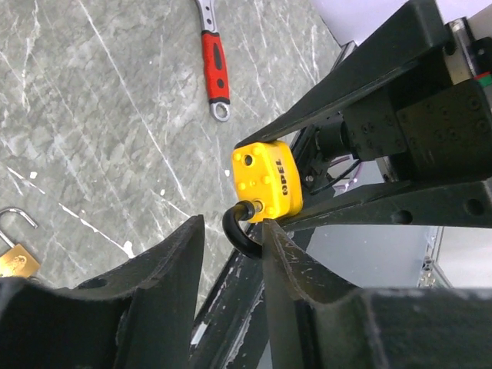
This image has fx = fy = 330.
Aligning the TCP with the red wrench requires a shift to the left.
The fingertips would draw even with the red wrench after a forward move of 0.350 metres.
